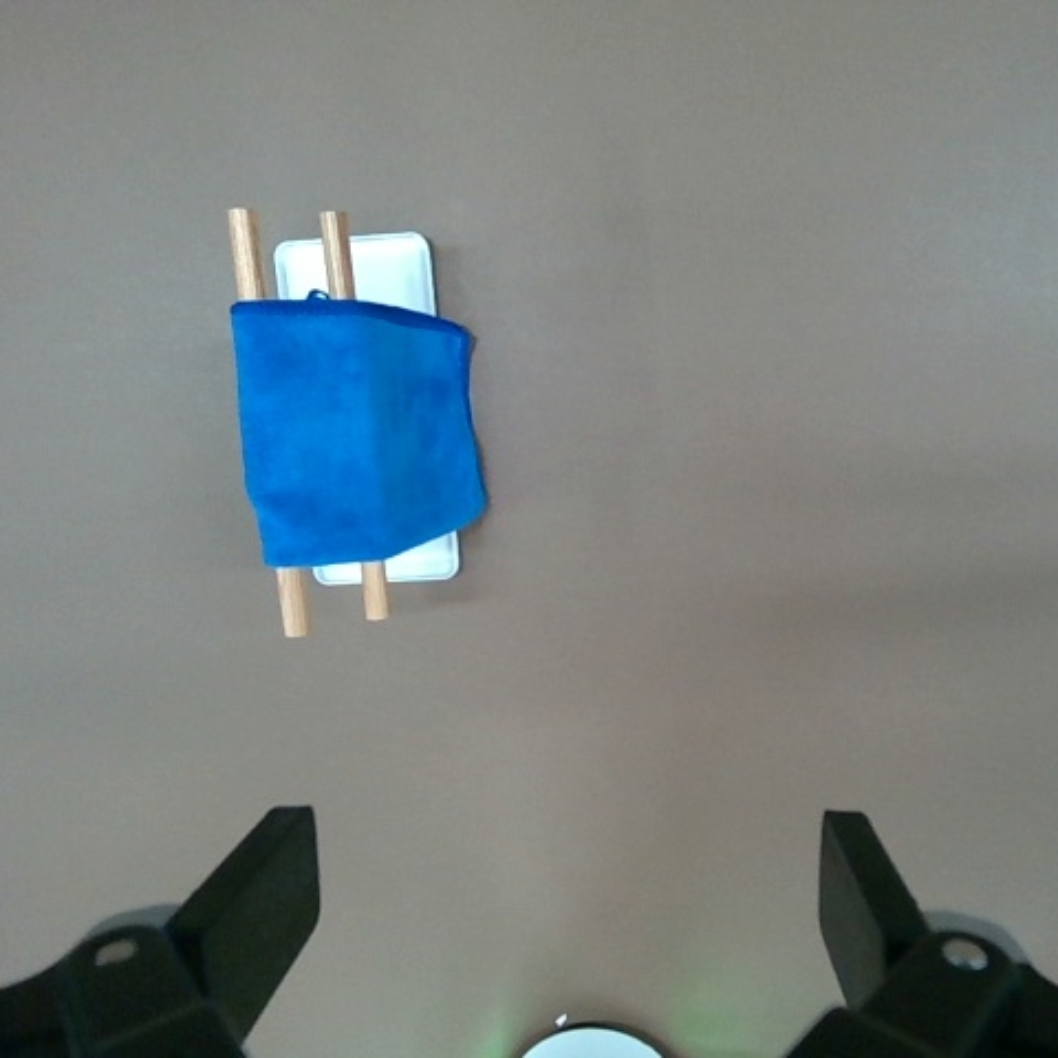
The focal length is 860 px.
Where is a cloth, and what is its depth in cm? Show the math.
Pixel: (355, 386)
Endpoints: (348, 299), (370, 559)
Size in pixels = √((370 − 348)² + (559 − 299)²) = 261 px
Physical size ≈ 14.9 cm
Distance from the camera = focal length × physical size / size in pixels = 860 × 14.9 / 261 = 49.1 cm
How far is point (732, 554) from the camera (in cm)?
61.5
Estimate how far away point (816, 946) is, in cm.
66.9
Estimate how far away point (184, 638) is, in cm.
63.4
